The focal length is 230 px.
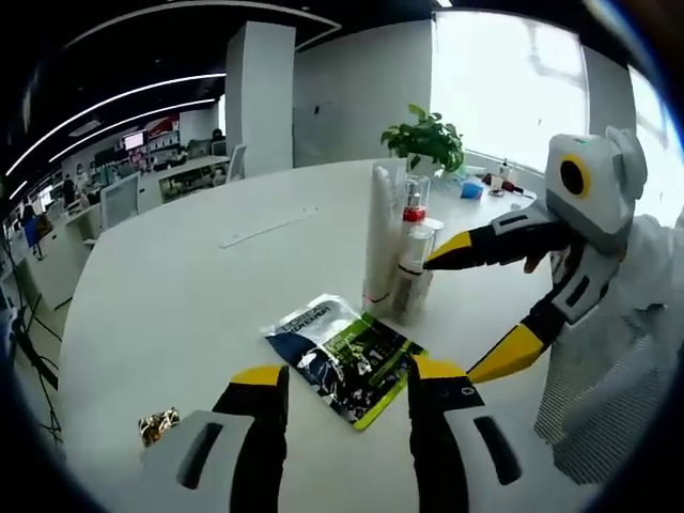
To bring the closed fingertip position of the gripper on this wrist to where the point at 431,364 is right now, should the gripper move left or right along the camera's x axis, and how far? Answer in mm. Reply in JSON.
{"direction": "right", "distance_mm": 43}

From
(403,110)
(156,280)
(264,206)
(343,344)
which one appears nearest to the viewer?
(343,344)

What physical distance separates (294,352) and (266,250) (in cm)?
23.7

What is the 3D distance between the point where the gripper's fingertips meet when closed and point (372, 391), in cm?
10.8

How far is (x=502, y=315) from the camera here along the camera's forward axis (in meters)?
0.274

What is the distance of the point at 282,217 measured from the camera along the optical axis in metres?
0.542

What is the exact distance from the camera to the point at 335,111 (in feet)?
8.847

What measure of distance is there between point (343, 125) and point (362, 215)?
8.966 feet

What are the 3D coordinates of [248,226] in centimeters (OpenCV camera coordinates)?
(-23.4, -7.5, 50.4)

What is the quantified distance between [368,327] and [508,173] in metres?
1.484

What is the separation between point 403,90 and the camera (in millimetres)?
2020

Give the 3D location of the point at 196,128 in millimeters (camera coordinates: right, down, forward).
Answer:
(-3660, -3131, 3961)

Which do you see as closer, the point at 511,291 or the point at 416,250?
the point at 416,250

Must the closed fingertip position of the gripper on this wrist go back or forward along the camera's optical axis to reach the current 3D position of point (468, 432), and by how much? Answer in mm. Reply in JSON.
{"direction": "back", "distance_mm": 77}

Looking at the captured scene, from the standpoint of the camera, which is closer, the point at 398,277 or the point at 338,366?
the point at 338,366

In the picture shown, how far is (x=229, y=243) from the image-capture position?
0.432m

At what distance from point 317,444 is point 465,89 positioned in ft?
8.876

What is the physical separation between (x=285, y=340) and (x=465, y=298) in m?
0.262

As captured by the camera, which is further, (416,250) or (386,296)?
(386,296)

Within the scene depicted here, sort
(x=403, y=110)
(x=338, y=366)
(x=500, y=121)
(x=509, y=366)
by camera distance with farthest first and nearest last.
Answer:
(x=403, y=110) > (x=500, y=121) > (x=338, y=366) > (x=509, y=366)

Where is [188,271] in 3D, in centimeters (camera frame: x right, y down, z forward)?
(-28.7, 2.6, 34.1)

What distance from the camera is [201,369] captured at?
0.195 metres

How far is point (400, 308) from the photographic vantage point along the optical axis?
0.258 m

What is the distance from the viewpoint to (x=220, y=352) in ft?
0.718

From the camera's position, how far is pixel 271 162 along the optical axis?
2.684 m

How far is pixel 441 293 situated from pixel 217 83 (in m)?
6.418

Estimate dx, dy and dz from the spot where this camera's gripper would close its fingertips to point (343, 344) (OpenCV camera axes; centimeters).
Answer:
(-0.1, 4.6, 11.5)
